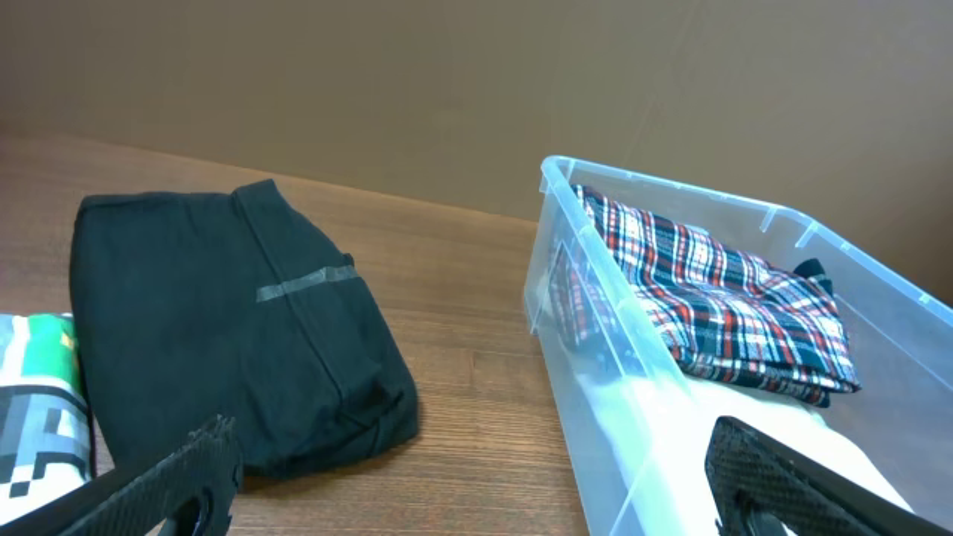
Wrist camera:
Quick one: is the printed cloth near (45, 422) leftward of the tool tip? Yep.
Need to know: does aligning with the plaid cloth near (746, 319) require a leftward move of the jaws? Nope.
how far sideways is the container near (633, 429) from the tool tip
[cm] The sideways correction needed to align the end effector with the container is 7.4 cm right.
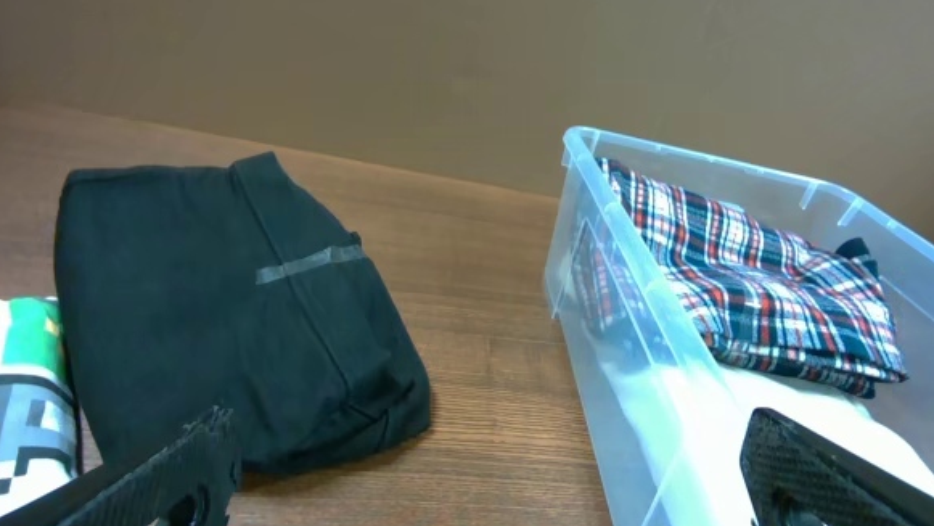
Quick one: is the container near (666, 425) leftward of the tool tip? Nope.
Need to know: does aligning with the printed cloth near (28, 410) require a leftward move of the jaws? Yep.
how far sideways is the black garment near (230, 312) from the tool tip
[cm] The sideways correction needed to align the end effector with the black garment near (230, 312) is 14.7 cm left.
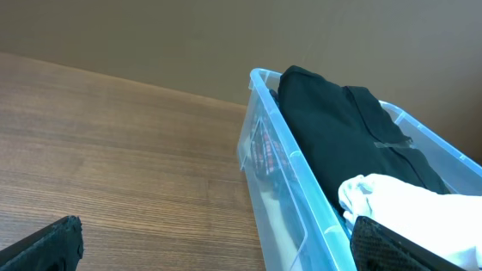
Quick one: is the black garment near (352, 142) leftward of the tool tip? Nope.
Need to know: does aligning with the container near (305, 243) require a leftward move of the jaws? Nope.
